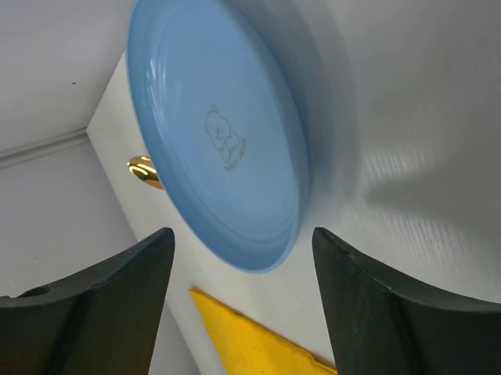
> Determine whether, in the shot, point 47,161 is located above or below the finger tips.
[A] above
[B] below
A
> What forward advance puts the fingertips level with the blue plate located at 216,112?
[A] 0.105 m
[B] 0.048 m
A
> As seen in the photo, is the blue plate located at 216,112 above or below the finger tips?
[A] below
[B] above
B
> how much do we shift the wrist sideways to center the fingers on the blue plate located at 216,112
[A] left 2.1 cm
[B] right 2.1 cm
A
